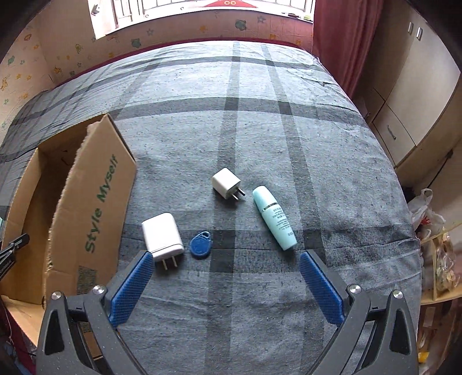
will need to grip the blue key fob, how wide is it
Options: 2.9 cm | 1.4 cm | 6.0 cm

2.9 cm

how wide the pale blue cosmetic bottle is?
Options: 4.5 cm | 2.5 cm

2.5 cm

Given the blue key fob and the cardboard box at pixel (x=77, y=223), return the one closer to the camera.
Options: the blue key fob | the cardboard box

the cardboard box

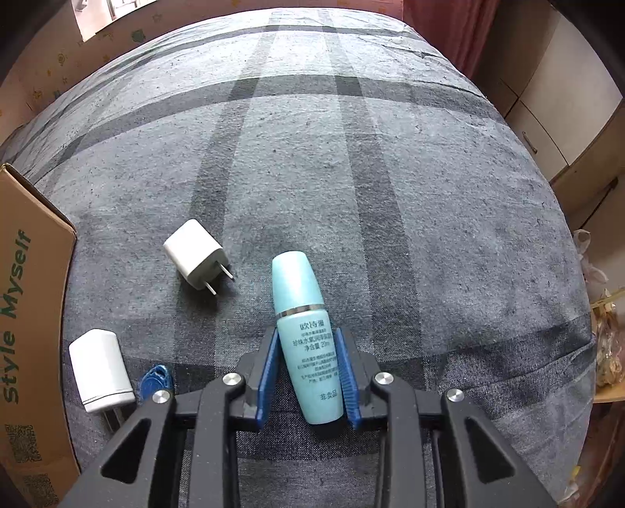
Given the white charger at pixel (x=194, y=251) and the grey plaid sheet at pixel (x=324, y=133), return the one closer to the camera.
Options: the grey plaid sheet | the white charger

the white charger

